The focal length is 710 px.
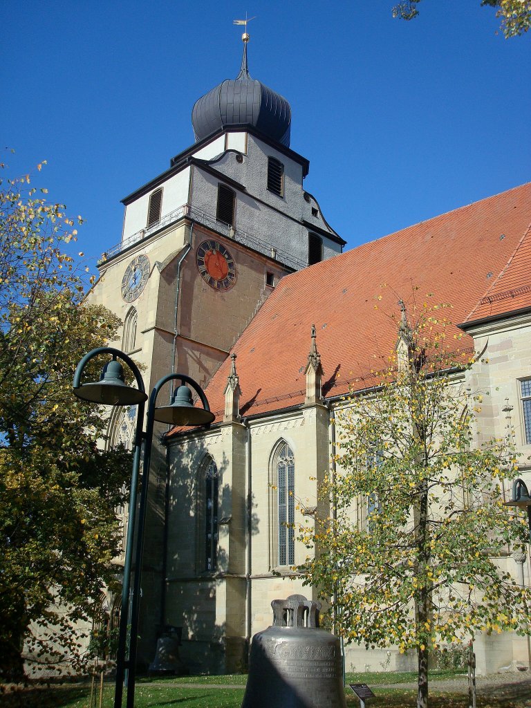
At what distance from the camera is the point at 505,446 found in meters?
10.7

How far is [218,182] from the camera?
92.8 feet

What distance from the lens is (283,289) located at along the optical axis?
27953mm

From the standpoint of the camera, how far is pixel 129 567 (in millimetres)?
6270

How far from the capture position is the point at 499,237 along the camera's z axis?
66.0 feet

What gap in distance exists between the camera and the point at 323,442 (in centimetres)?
1866

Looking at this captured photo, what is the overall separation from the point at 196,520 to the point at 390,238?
11449 mm

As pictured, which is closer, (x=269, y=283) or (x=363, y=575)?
(x=363, y=575)

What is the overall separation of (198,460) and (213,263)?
8.27 metres

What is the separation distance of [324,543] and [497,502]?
108 inches

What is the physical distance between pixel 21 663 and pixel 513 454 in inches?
400

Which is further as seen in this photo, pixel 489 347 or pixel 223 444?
pixel 223 444

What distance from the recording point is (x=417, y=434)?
1149cm

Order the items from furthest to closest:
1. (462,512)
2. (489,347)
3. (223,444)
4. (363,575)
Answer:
(223,444) → (363,575) → (489,347) → (462,512)

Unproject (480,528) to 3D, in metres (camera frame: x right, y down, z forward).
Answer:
(3.05, 2.47, 10.08)

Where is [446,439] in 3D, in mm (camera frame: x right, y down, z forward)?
(2771, 1308, 10898)

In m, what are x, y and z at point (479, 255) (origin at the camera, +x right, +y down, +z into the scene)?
(6.03, -2.77, 20.03)

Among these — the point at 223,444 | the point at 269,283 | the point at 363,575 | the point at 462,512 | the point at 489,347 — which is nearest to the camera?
the point at 462,512

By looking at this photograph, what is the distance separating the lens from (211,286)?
87.4 ft

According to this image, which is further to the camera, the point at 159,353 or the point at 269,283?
the point at 269,283

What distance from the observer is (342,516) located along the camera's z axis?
11.7m

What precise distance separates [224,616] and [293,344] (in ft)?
28.2

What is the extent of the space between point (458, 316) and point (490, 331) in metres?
4.02
